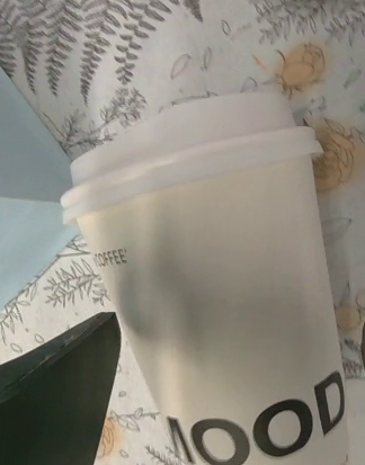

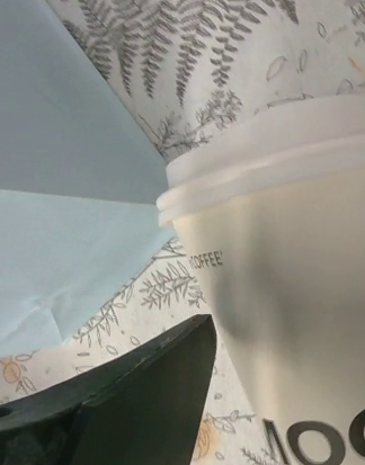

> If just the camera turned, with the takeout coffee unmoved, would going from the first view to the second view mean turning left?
yes
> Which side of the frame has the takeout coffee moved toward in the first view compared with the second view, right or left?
left
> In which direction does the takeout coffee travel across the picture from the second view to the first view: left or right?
left
